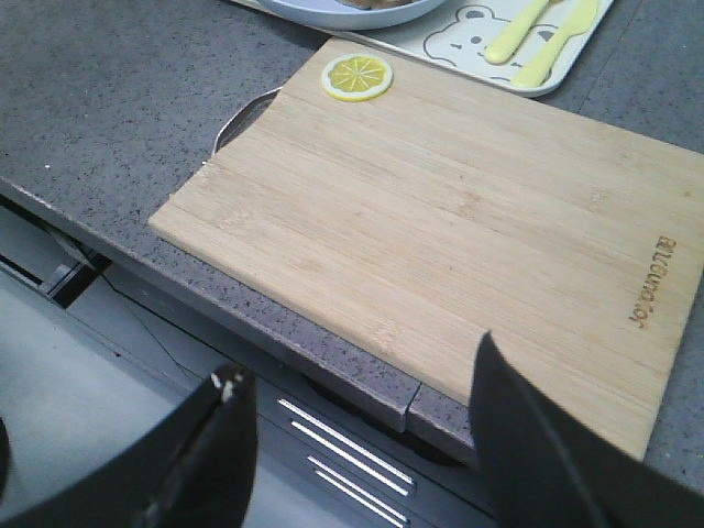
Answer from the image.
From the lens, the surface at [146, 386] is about 1194mm away.
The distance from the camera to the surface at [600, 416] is 283mm.
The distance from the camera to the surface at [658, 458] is 282mm.
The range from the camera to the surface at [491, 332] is 312mm.
